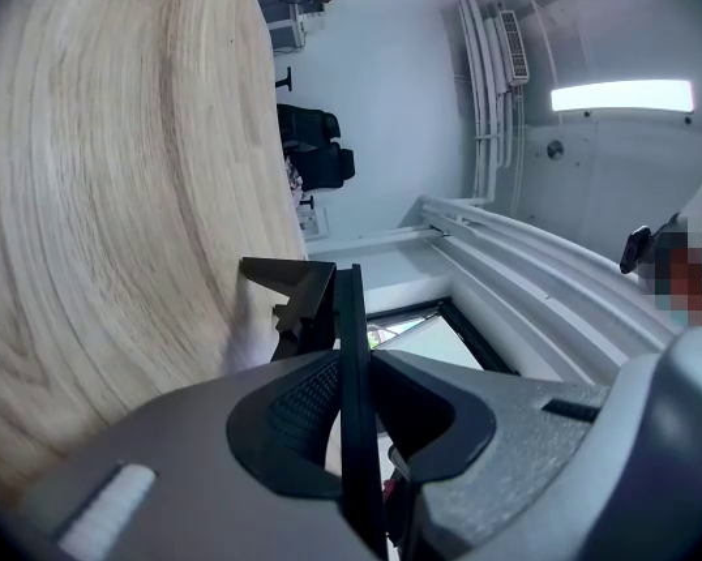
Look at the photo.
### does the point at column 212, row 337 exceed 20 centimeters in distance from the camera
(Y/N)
N

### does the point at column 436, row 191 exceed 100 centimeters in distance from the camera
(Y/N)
Y

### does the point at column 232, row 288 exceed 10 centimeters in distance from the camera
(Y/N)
Y

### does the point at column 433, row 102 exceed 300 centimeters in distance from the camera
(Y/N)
N

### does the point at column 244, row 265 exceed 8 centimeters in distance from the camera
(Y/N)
Y

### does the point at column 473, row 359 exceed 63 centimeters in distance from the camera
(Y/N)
Y

